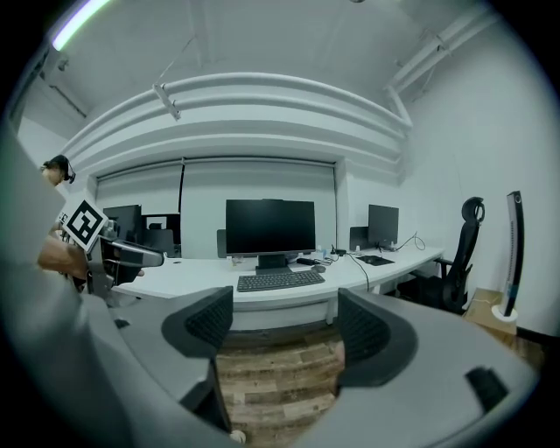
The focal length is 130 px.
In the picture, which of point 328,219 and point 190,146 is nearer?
point 190,146

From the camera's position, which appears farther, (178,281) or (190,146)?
(190,146)

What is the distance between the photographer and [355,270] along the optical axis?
0.738 metres

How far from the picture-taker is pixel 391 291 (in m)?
1.524

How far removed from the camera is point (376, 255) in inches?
42.25

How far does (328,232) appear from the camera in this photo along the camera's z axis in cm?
151.7

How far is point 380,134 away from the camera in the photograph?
1343mm

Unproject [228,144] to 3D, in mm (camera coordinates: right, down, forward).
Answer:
(-522, -757, 1130)

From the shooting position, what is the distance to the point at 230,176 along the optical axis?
1.341 metres

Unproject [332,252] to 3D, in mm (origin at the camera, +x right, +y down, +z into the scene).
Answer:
(427, 258, 1088)

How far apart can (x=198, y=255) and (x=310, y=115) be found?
1.925 metres

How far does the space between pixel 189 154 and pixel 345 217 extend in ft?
6.013

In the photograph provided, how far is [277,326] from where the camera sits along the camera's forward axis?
1.168 m

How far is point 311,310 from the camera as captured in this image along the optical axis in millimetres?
1237

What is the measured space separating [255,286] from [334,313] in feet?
3.804

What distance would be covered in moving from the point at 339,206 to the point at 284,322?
4.633 ft

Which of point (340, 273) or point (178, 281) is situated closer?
point (178, 281)
